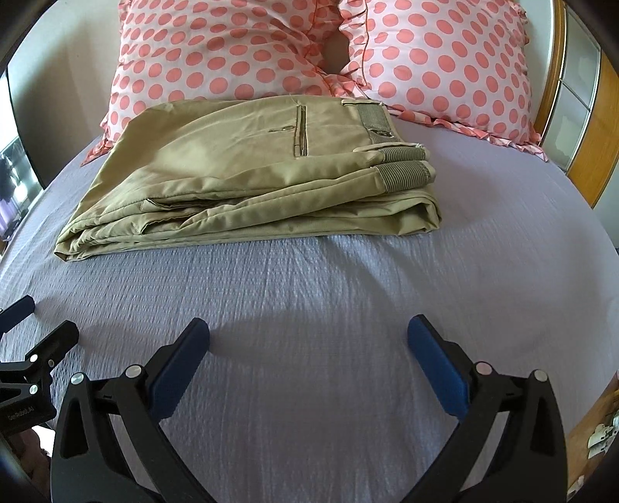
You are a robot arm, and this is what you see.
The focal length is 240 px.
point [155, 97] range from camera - 25.4 centimetres
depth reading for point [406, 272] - 13.1 centimetres
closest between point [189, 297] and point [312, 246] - point [189, 297]
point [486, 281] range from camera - 12.5 centimetres
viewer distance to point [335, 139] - 17.9 centimetres
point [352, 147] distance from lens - 17.2 centimetres
